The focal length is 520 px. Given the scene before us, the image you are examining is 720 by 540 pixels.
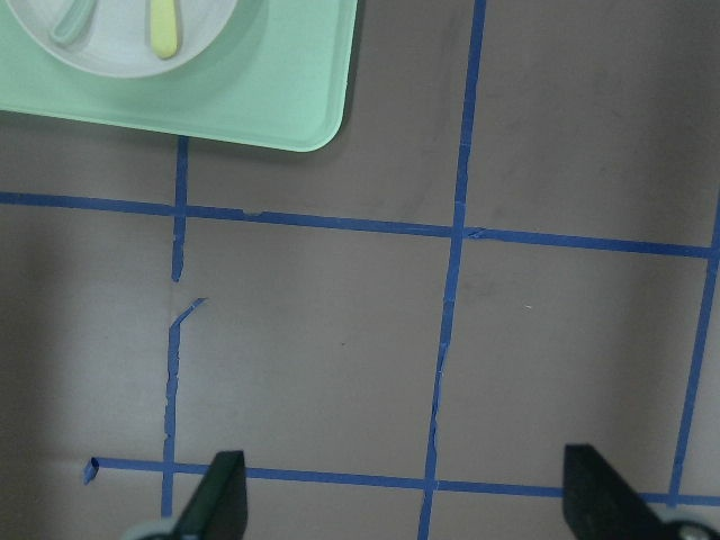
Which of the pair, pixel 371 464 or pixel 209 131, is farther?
pixel 371 464

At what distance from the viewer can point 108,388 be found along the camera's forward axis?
1.564 ft

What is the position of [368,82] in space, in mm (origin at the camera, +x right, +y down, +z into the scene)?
(6, -163, 450)

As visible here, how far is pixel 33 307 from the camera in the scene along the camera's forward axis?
0.47 meters

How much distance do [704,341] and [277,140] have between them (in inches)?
17.06

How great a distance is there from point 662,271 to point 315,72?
358mm

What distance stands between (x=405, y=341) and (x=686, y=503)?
321 mm

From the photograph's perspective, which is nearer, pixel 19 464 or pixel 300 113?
pixel 300 113

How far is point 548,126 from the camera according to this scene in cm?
45.9

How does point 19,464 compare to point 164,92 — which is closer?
point 164,92

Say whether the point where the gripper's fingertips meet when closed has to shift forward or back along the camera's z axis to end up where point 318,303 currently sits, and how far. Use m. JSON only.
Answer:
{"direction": "forward", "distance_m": 0.312}

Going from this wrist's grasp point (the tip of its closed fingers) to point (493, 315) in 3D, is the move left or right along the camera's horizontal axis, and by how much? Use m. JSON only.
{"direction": "right", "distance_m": 0.108}

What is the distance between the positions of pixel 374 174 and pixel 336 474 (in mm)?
281

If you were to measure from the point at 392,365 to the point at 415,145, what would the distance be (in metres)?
0.20

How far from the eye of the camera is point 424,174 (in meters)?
0.46

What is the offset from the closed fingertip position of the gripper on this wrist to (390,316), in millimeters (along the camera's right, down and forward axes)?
(15, -17, 315)

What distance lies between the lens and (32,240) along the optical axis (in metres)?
0.46

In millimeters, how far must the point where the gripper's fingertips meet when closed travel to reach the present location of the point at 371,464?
353

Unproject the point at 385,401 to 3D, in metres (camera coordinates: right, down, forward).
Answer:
(0.022, 0.120, 0.485)

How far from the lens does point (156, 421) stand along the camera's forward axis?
0.48m

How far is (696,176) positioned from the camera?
0.47 meters

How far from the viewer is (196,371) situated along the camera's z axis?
1.565 feet

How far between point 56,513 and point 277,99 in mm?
435

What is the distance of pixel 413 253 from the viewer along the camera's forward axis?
0.47 meters

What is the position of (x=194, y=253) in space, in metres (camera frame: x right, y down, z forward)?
(-0.149, -0.016, 0.464)
